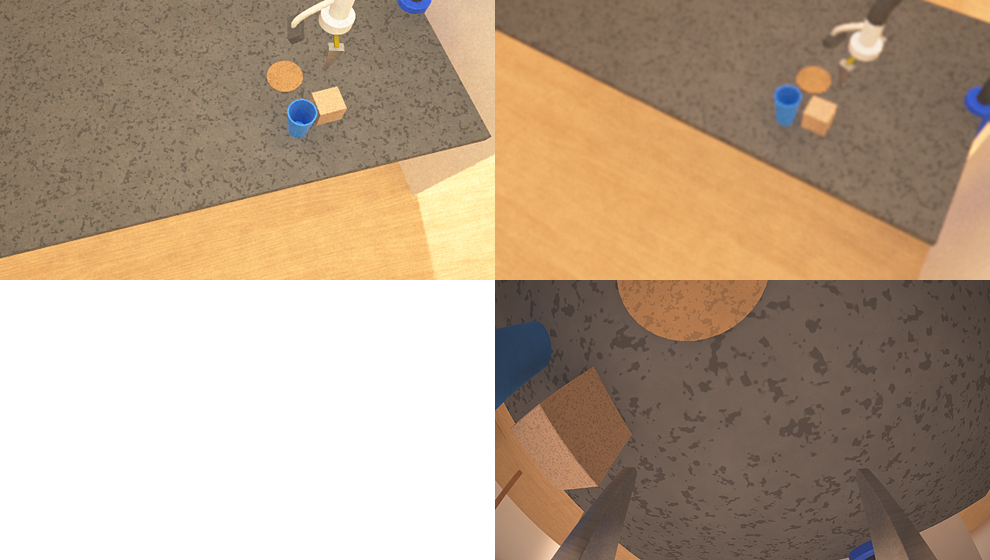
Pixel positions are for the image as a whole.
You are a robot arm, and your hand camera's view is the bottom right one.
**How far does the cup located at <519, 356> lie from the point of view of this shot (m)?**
About 0.092 metres

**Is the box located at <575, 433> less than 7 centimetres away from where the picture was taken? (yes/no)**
No

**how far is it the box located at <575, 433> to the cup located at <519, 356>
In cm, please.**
About 7.7 centimetres

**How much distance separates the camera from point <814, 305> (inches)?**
About 4.5 inches

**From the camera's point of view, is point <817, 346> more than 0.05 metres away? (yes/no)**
Yes

